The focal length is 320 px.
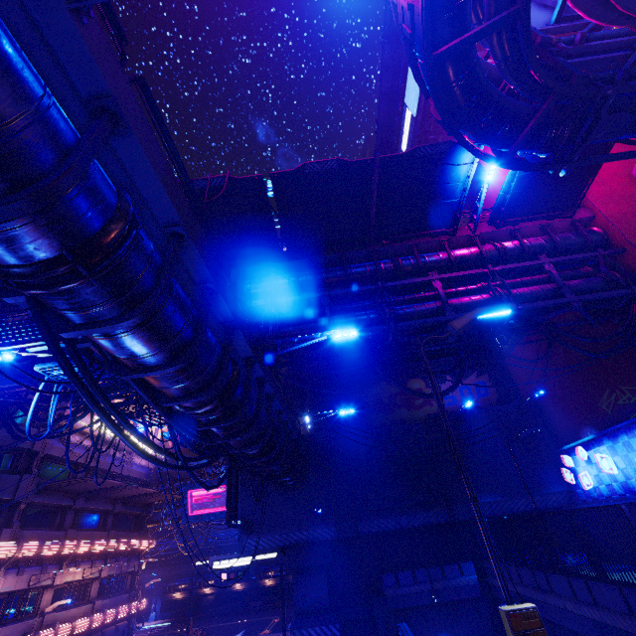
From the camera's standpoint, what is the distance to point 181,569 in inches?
2105

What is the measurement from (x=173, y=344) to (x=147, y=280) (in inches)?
56.6

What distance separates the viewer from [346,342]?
13.8 meters

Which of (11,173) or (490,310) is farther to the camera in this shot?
(490,310)

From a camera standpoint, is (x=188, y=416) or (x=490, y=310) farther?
(x=188, y=416)

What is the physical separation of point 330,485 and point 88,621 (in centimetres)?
2141

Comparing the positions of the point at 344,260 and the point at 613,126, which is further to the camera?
the point at 344,260

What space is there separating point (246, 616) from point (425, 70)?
61.3 meters

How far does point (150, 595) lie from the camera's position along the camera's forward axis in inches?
2131

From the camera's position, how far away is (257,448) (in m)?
12.0

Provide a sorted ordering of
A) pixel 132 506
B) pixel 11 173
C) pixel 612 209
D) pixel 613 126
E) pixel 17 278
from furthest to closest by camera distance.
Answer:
pixel 132 506 > pixel 612 209 > pixel 613 126 > pixel 17 278 > pixel 11 173

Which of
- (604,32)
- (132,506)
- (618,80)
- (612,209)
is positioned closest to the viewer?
(618,80)

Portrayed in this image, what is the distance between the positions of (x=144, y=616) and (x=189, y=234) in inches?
2644

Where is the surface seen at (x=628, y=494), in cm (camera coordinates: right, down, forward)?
(1476, 839, 1512)

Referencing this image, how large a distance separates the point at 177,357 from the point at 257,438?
6.34 m

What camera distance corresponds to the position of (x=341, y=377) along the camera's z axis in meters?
26.3

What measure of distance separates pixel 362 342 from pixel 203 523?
128 feet

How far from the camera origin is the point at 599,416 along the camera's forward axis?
17.0 m

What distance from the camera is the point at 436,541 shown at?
20.0 metres

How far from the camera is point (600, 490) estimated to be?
16719mm

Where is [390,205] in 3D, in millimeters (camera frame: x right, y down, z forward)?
(3209, -5024, 14164)

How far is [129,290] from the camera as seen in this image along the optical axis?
15.2 ft

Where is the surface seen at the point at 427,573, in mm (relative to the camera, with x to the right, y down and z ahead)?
(6086, 14183, 17625)
